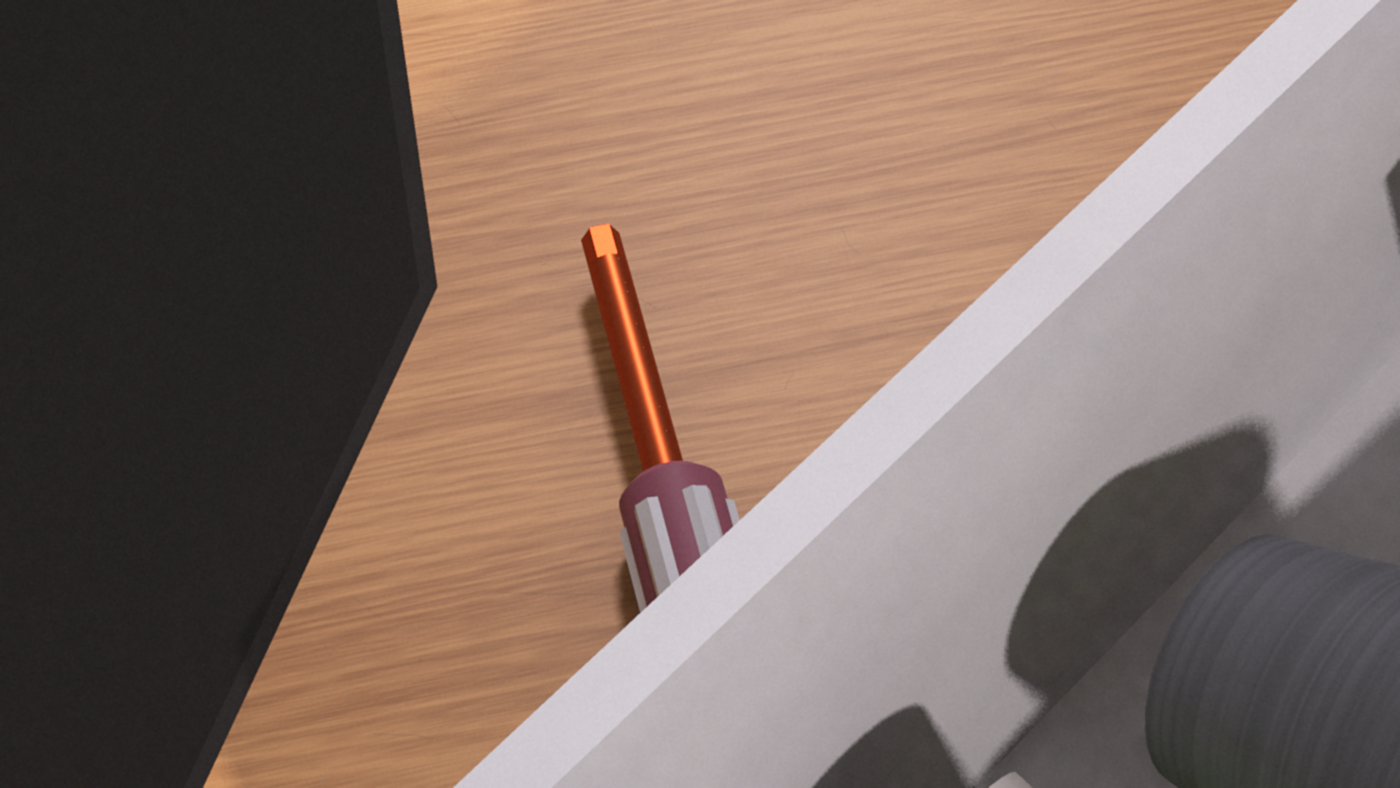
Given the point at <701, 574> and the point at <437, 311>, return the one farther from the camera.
The point at <437, 311> lies farther out.
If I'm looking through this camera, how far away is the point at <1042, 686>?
Looks like 66.3 centimeters.
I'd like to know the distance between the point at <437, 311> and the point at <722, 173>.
Best guess: 8.2 centimeters.
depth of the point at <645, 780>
I'd say 51.1 centimeters.
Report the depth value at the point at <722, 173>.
That's 77.2 centimeters.
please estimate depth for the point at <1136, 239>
Somewhere near 54.6 centimeters.
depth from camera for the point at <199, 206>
The camera is 49.6 centimeters from the point at <199, 206>.
